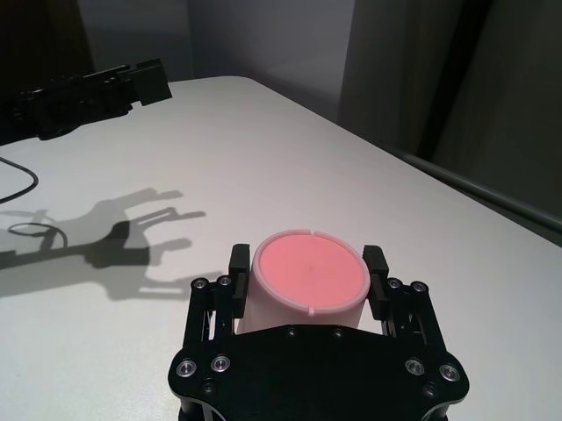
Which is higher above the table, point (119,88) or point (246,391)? Point (119,88)
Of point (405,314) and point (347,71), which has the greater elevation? Point (405,314)
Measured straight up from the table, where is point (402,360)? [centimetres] 11 centimetres
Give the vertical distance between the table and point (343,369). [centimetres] 11 centimetres
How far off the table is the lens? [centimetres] 20 centimetres
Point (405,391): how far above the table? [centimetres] 11 centimetres
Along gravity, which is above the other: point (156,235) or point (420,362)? Point (420,362)
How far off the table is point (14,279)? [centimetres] 0 centimetres
